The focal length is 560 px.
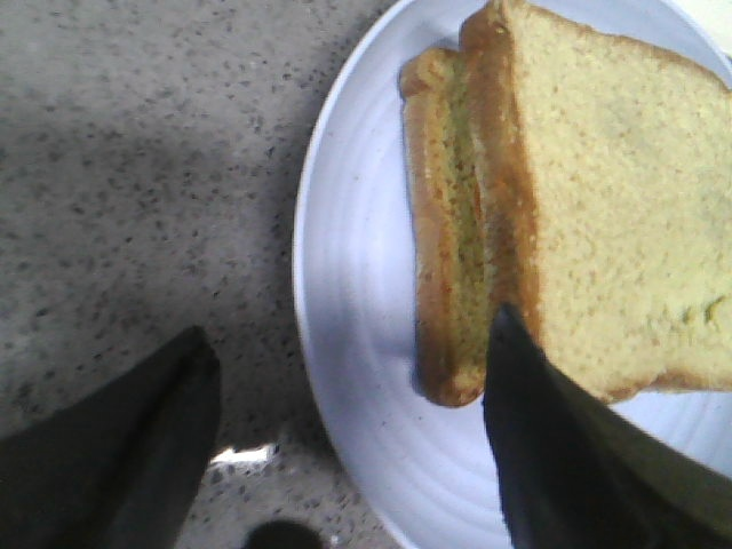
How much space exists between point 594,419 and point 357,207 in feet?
0.398

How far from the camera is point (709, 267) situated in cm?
17.7

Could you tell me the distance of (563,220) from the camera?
0.152 meters

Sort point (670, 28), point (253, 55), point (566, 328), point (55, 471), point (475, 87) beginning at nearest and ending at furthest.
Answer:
point (55, 471) < point (566, 328) < point (475, 87) < point (253, 55) < point (670, 28)

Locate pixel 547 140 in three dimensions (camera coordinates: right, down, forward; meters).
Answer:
(0.050, -0.030, 0.157)

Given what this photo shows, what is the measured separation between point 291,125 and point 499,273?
8.9cm

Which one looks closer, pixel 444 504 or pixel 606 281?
pixel 606 281

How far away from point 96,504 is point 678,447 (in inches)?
9.34

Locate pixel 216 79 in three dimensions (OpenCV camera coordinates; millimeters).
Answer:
(-49, -56, 184)

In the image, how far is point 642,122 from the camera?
0.176 metres

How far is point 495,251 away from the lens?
15.4 centimetres

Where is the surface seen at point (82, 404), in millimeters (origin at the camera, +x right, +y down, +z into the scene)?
(-40, 22, 80)

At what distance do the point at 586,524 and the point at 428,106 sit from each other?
0.138 meters

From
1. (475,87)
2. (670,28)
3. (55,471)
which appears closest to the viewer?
(55,471)

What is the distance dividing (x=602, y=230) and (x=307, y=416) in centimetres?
10.7

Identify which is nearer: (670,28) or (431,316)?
(431,316)

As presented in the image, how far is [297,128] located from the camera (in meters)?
0.193

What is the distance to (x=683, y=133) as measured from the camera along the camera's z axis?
0.184 metres

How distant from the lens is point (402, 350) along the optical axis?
0.193 metres

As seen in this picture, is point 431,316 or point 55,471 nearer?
point 55,471

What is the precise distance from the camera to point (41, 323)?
0.157 meters

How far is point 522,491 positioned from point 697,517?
0.037m

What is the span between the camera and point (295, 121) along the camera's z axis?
19.4 centimetres
